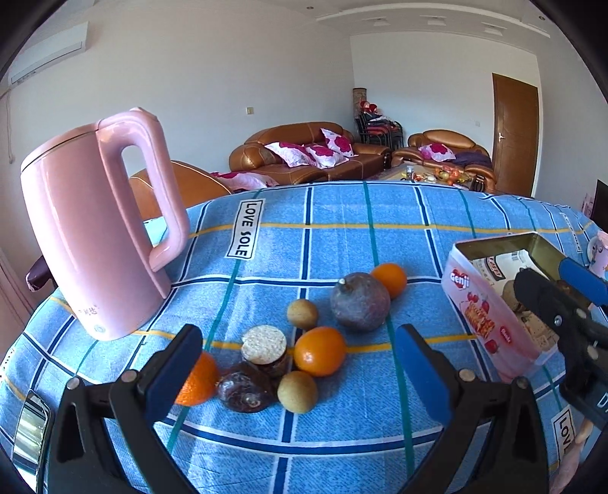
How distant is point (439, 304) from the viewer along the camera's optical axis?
0.191m

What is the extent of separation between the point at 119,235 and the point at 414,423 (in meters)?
0.284

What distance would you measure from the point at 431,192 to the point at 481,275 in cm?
17.7

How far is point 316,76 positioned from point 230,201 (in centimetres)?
352.8

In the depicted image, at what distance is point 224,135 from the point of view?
2.057 meters

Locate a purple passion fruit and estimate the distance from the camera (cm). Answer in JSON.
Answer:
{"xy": [359, 301], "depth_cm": 16.3}

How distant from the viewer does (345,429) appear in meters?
0.115

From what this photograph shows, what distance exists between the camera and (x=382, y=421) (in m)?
0.116

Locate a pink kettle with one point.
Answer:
(94, 231)

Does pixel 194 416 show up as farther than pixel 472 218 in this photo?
No

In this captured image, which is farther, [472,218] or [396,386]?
[472,218]

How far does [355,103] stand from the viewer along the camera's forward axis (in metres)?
3.433

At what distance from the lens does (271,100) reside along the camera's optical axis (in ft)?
7.551

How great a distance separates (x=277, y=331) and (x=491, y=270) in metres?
0.258

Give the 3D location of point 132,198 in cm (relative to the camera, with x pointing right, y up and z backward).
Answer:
(-16.8, 6.2, -18.7)

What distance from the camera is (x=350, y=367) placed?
0.154 metres

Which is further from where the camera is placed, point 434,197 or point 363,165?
point 363,165

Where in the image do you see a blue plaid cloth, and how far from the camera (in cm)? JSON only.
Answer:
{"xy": [334, 243], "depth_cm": 26.4}

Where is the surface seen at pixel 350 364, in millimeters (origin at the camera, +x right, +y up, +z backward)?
(39, -77, -157)

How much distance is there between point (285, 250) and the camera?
0.261 m
